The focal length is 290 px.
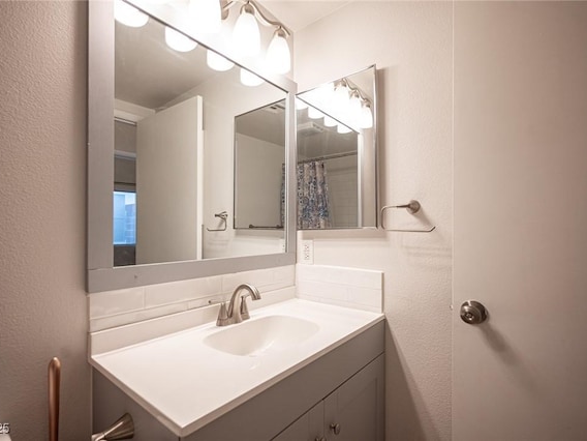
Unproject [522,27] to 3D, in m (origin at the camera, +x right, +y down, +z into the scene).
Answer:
(0.64, -0.54, 0.83)

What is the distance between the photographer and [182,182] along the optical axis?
1073mm

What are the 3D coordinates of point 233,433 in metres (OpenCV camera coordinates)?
(-0.13, 0.46, 0.62)

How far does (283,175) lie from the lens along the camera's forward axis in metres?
1.49

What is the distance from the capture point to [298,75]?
1.57 metres

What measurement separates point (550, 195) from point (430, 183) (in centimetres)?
38

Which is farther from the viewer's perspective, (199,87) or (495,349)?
(199,87)

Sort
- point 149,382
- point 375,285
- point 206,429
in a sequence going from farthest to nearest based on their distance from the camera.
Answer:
point 375,285, point 149,382, point 206,429

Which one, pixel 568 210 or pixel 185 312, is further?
pixel 185 312

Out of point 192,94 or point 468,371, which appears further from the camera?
point 192,94

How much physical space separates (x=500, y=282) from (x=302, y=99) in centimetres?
118

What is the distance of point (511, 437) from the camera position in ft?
2.84

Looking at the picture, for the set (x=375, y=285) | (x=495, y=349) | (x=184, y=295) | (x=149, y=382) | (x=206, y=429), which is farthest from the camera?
(x=375, y=285)

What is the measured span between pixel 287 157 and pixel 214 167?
0.43 metres

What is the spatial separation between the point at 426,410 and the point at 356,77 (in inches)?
56.1

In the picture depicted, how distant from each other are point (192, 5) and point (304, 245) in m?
1.10

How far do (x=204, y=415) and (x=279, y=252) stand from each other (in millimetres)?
937

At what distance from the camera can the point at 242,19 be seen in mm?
1162

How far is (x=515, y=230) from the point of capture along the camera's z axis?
0.85 metres

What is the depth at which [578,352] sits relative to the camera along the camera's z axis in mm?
775

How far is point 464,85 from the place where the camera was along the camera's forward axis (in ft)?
3.02

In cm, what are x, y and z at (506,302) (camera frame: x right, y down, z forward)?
(62, 24, 86)

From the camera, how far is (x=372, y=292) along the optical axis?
1.26 m
